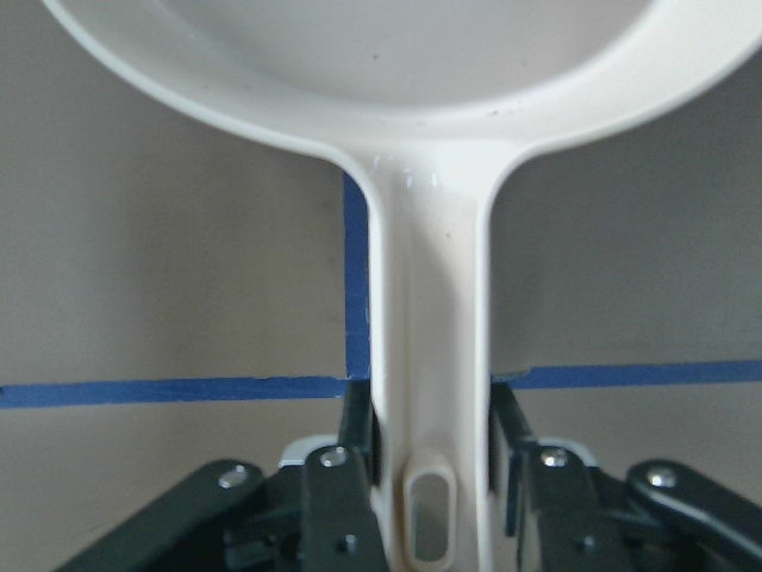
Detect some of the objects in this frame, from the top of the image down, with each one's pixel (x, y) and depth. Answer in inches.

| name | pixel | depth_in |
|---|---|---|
| blue tape | [356, 280] | 8.0 |
| blue tape | [536, 378] | 8.5 |
| blue tape | [300, 387] | 8.2 |

